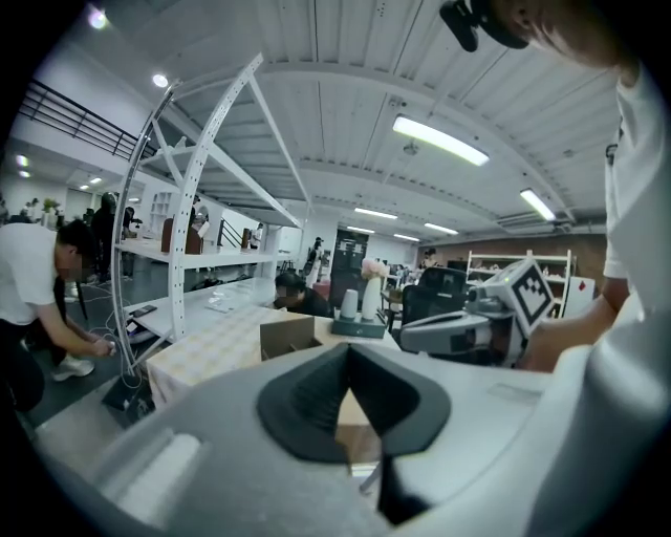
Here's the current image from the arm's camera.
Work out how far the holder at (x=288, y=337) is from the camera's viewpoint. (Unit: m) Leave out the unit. 0.38
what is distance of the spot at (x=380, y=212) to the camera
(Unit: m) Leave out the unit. 4.11
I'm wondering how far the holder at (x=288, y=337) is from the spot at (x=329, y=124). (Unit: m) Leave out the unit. 2.55
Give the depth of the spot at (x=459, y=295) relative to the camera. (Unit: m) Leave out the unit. 0.89
